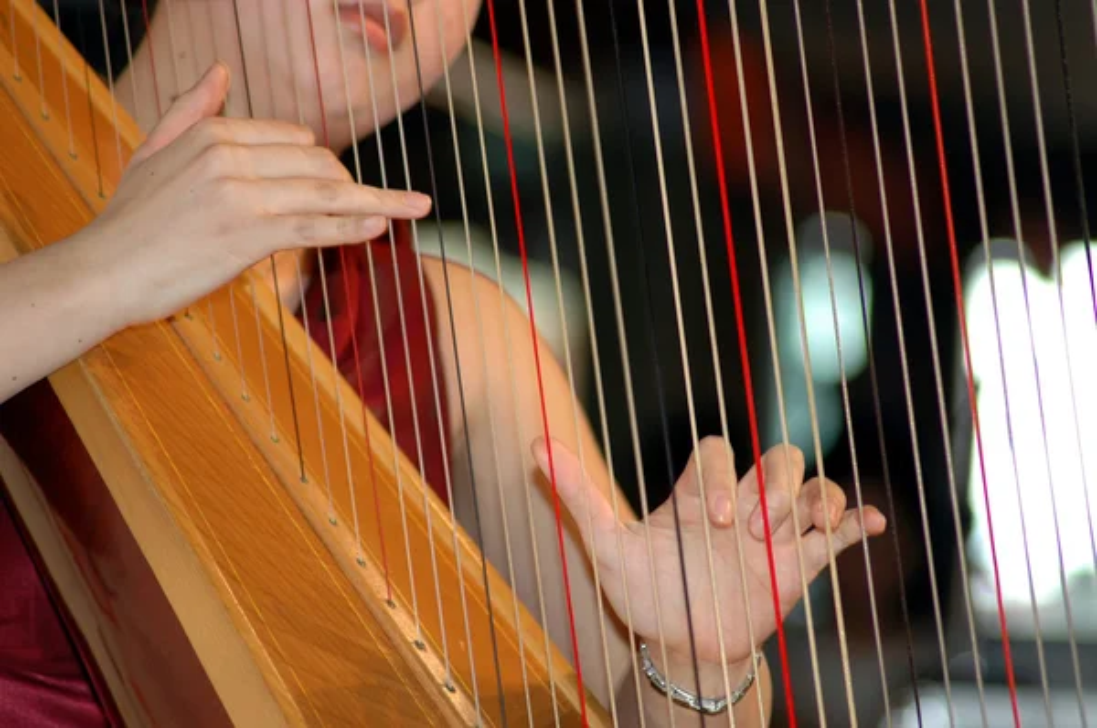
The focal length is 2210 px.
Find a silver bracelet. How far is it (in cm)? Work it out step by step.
Position in the image: (695, 699)
Edges: (644, 674), (745, 694)
Span in the image = √((745 - 644)² + (694 - 674)²) = 103 px
Physical span ≈ 5.3 cm
Distance from the camera = focal length × physical span / span in the image = 2210 × 5.3 / 103 = 113.7 cm
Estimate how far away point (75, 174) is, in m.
1.321
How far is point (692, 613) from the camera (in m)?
1.126
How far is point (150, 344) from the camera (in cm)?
124.1
